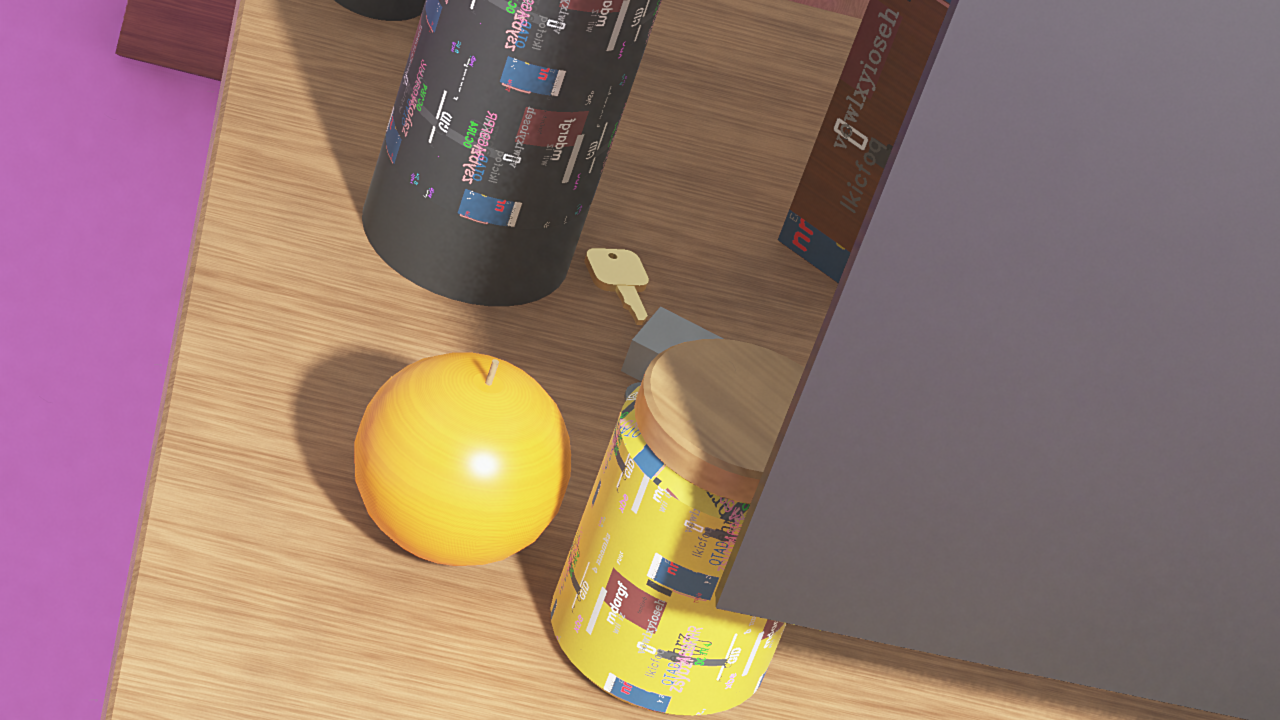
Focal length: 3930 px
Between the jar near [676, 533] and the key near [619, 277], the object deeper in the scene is the key.
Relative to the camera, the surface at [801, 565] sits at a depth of 1.3 m.
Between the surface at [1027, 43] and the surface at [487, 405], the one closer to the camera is the surface at [1027, 43].
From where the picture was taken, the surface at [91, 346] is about 2.8 m away.
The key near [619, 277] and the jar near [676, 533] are 0.3 m apart.
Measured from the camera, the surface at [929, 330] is 1.3 m away.
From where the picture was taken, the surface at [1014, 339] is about 1.3 m away.
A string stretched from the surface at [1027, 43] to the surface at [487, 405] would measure 0.3 m.
